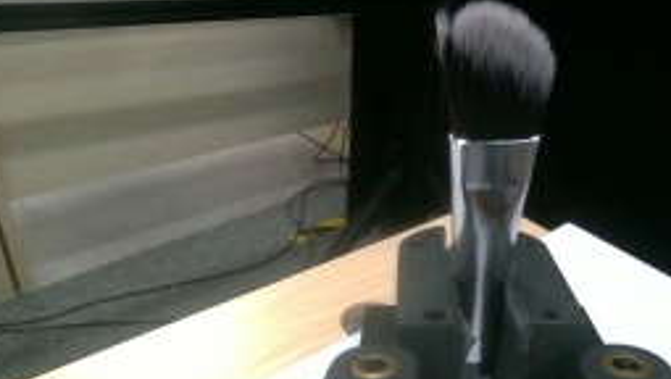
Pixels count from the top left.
**Pixel (9, 225) and the makeup brush at (488, 175): which is further from the camera?**
Pixel (9, 225)

**Pixel (1, 172) and pixel (209, 369): which is further from the camera?**
Pixel (1, 172)

**Pixel (177, 72) and pixel (638, 222): which is further from the camera?**
Pixel (177, 72)

**Pixel (161, 348) and pixel (14, 298): which is further from the camera?**
Pixel (14, 298)

**Quick check: how far is the makeup brush at (488, 175) from pixel (14, 298) (inches)?**
62.3 inches

